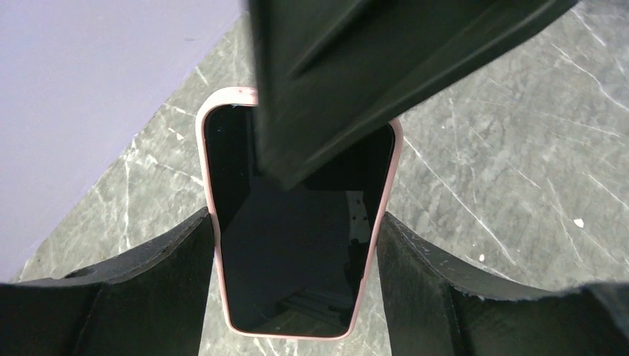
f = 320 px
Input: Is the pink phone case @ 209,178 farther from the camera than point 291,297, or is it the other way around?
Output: Point 291,297.
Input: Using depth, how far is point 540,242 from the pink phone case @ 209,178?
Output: Around 362 mm.
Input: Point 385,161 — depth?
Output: Around 123 mm.
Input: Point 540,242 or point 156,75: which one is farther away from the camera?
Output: Point 156,75.
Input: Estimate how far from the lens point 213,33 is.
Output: Around 607 mm.
